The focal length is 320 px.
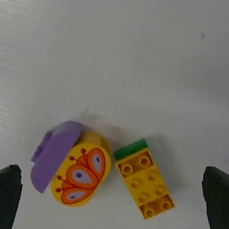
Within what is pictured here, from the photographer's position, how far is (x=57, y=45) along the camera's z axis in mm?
274

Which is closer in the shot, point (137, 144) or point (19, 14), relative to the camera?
point (19, 14)

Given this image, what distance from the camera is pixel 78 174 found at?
27.0cm

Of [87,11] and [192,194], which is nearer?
[87,11]

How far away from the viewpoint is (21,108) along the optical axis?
0.939 feet

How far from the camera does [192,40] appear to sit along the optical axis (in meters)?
0.276

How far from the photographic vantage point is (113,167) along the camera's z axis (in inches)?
11.91

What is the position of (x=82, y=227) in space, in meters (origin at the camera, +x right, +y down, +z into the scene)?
(-0.033, 0.115, 0.318)

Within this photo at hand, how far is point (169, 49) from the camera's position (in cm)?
27.8

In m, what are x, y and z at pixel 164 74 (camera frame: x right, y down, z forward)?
(0.044, -0.035, 0.283)

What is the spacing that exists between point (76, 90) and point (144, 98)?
0.060m

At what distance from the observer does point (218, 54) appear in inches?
11.03

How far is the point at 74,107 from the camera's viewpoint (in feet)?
0.943

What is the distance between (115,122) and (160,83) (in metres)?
0.053

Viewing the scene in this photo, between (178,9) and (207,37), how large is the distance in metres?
0.035

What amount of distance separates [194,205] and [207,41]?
15.9cm

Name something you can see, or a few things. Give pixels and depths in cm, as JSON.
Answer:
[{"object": "orange butterfly", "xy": [81, 177], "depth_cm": 27.1}]

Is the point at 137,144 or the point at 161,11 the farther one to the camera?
the point at 137,144
